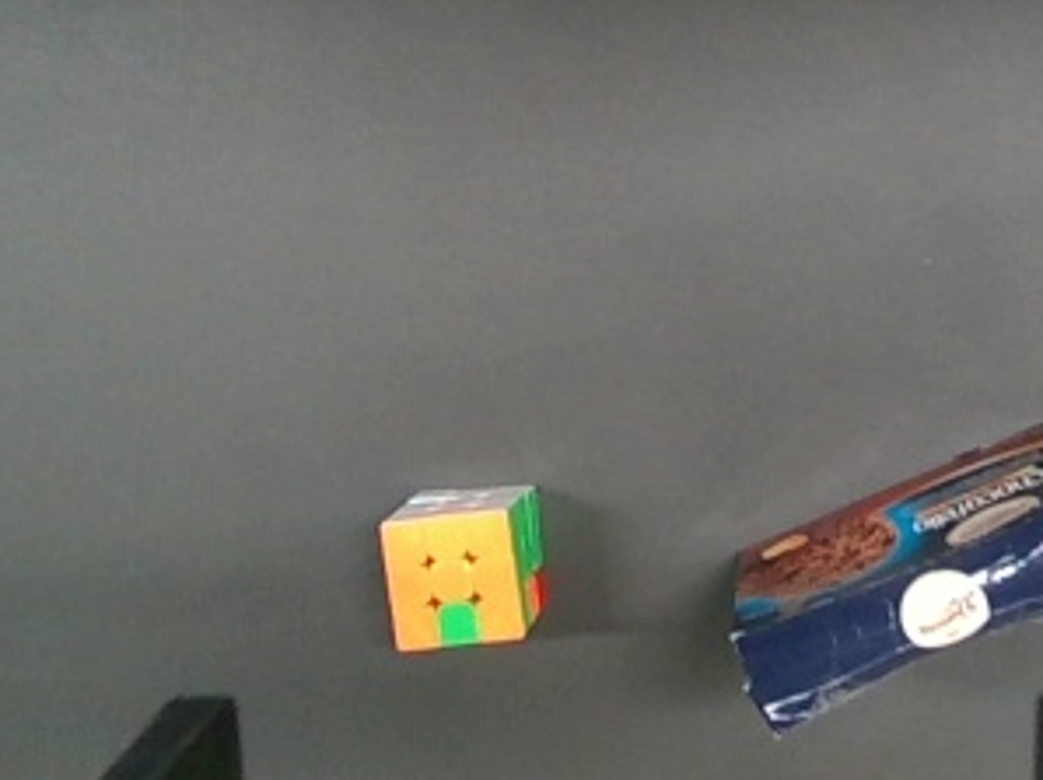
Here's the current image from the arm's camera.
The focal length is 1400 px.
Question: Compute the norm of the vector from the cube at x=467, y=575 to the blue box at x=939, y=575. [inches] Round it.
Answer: 8in

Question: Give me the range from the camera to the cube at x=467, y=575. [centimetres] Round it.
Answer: 57cm

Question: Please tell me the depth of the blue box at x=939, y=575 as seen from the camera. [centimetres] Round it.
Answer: 53cm

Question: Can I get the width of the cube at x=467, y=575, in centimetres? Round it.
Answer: 6cm

